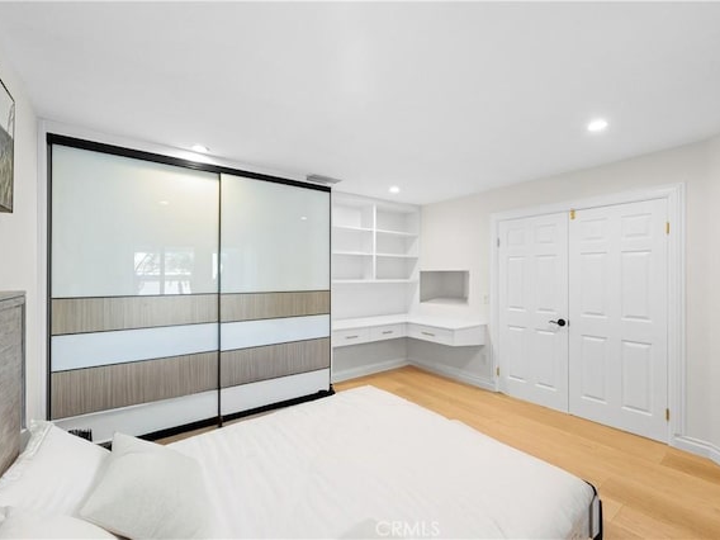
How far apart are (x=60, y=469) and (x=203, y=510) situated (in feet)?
1.83

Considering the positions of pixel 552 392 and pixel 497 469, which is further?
pixel 552 392

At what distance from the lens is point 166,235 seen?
292 cm

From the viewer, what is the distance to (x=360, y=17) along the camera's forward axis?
1.39 m

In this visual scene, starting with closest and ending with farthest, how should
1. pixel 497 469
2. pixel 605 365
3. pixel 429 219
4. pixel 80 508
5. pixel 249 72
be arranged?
pixel 80 508 → pixel 497 469 → pixel 249 72 → pixel 605 365 → pixel 429 219

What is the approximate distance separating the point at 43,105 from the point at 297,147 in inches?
63.3

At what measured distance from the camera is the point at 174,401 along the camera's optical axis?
2.99m

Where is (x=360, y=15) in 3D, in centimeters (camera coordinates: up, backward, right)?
(104, -138, 1)

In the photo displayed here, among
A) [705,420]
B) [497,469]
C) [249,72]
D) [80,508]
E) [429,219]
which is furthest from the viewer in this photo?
[429,219]

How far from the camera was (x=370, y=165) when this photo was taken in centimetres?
329

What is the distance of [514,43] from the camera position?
1.50m

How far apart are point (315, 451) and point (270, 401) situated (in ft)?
6.51

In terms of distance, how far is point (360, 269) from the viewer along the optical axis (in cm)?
480

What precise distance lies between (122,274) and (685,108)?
4089mm

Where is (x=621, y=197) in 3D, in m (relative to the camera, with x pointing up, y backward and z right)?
(0.66, -2.95, 2.39)

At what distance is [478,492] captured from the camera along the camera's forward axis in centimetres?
130

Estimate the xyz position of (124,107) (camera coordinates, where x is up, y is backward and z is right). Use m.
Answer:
(1.04, -2.25, -1.49)

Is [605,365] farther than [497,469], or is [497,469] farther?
[605,365]

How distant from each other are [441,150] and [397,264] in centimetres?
254

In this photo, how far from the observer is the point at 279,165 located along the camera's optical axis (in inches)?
133

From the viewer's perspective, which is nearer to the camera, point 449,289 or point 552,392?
point 552,392

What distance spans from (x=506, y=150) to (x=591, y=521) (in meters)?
2.52

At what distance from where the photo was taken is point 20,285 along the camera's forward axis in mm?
2012
